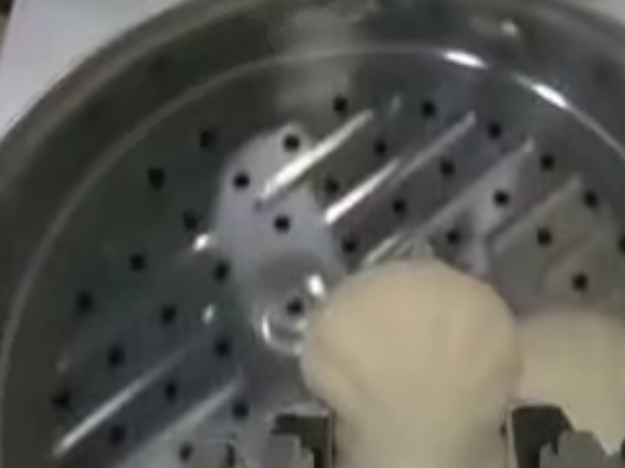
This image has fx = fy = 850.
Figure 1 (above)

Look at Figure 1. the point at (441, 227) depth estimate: 32.8 centimetres
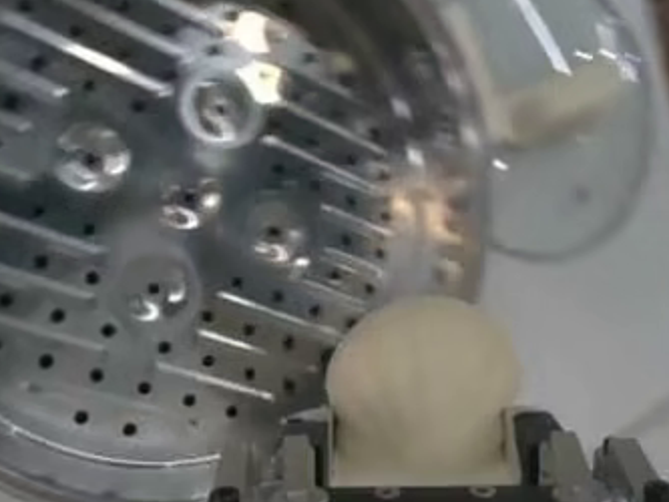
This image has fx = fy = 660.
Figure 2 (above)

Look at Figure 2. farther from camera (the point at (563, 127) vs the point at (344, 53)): the point at (563, 127)
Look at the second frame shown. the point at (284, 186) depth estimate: 38.1 centimetres
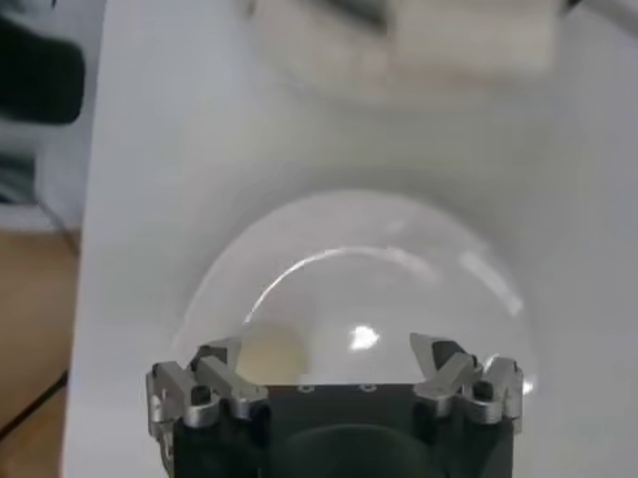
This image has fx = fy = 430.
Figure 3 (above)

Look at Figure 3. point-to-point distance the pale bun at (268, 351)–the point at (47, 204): 70.6 centimetres
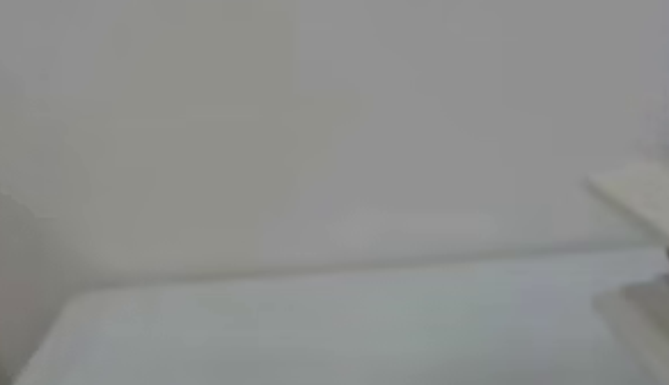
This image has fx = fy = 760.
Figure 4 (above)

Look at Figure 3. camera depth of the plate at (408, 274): 39.2 centimetres
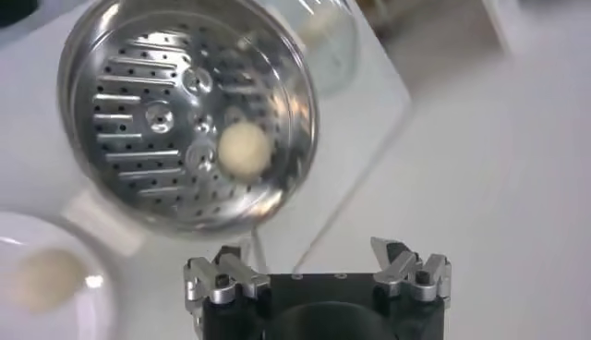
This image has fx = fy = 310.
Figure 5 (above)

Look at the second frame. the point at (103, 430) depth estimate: 34.6 centimetres
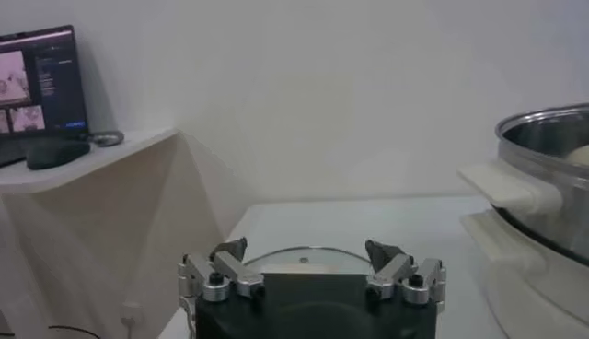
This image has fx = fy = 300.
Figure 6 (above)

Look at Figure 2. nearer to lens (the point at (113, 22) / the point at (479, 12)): the point at (113, 22)
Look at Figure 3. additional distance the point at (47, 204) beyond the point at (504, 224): 43.2 centimetres
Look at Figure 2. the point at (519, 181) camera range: 61.6 centimetres
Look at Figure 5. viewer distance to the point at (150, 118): 38.1 centimetres
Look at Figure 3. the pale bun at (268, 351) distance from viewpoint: 37.6 centimetres
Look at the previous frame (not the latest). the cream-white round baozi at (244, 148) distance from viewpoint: 40.4 centimetres
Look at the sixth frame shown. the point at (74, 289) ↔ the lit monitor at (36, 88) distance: 65.7 centimetres
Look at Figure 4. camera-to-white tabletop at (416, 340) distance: 57.8 centimetres
